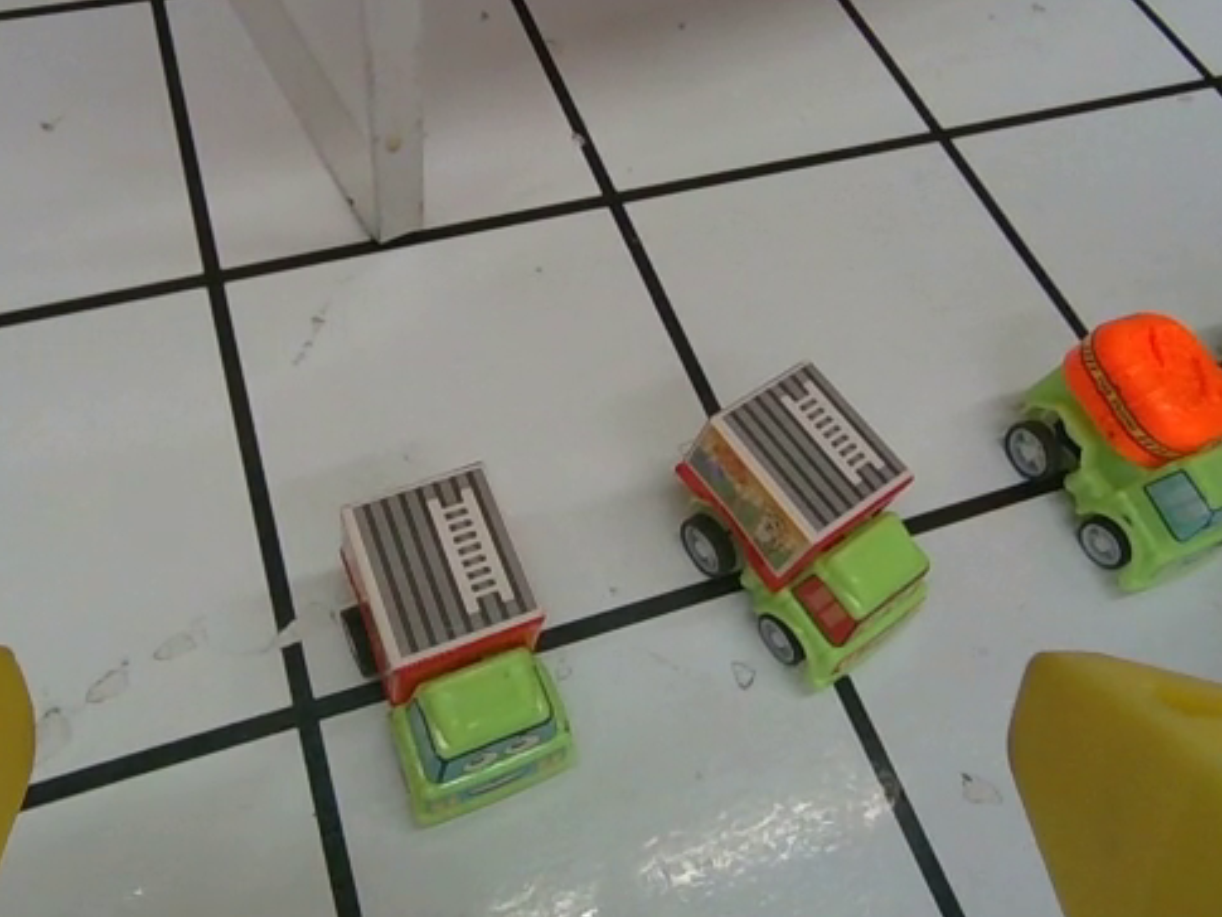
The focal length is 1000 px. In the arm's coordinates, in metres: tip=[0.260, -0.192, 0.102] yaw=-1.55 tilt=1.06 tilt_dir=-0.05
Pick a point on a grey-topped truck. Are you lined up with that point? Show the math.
Grey-topped truck: at (454, 641)
Spot straight below the gripper: (453, 835)
Offset right in the picture ≈ -0.003 m
Offset up in the picture ≈ 0.023 m
Picture right, in the arm's axes = (cos(yaw), sin(yaw)) = (cos(-1.55), sin(-1.55)) = (0.021, -1.000)
Picture up, in the arm's axes = (-sin(yaw), cos(yaw)) = (1.000, 0.021)
Move = offset right × picture right + offset up × picture up = -0.003 × (0.021, -1.000) + 0.023 × (1.000, 0.021) = (0.023, 0.003) m
Goal = tip + move = (0.260, -0.192) + (0.023, 0.003) = (0.283, -0.189) m
Length of the move = √(0.023² + 0.003²) = 0.023 m
Lined up (within 0.02 m)? 0.023 ≥ 0.02, so no
